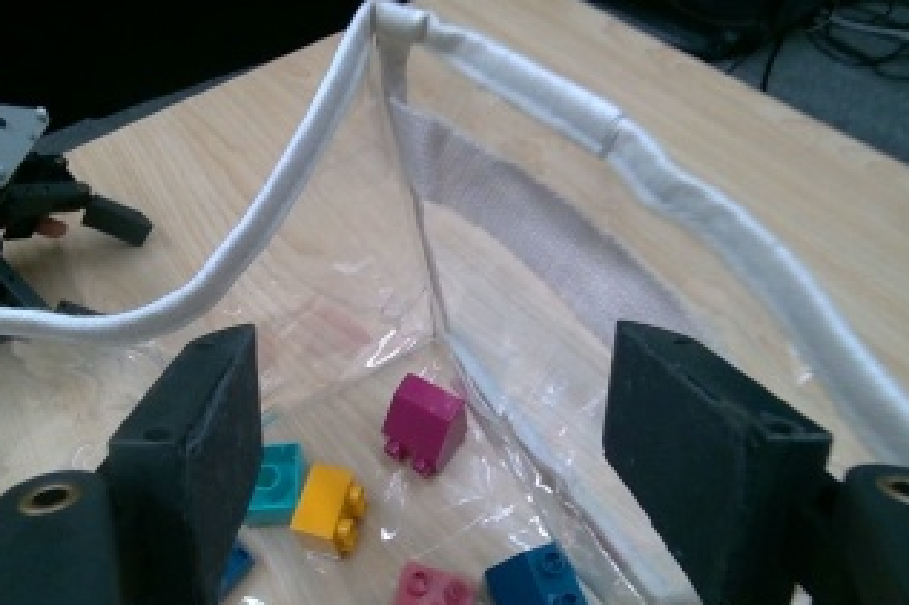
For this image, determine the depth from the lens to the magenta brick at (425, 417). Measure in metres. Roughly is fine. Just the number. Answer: 0.29
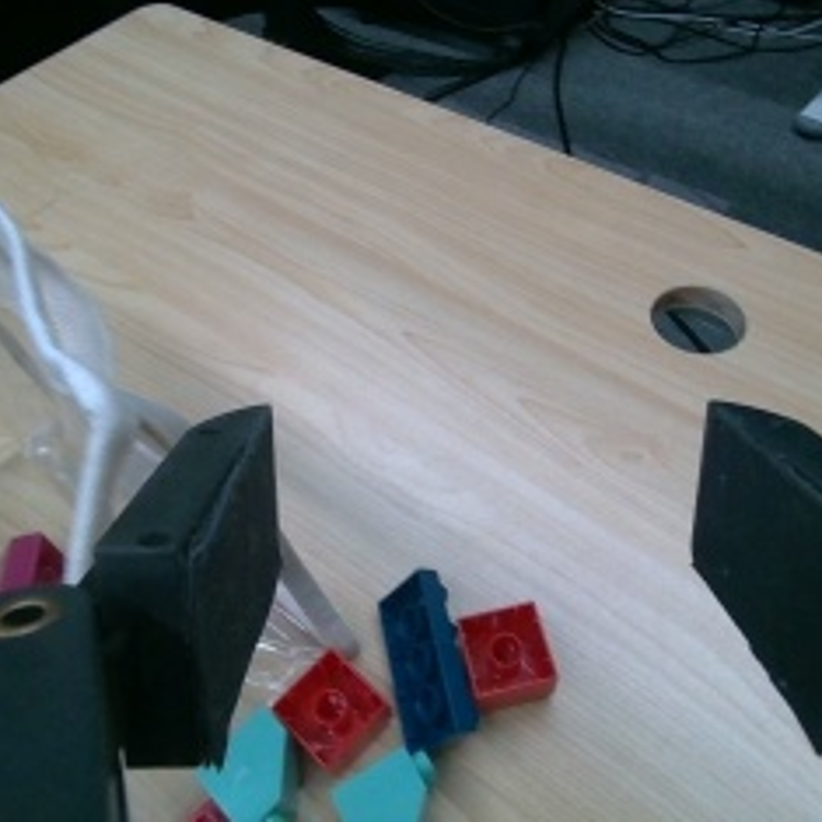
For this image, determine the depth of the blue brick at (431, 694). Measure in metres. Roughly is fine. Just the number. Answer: 0.28
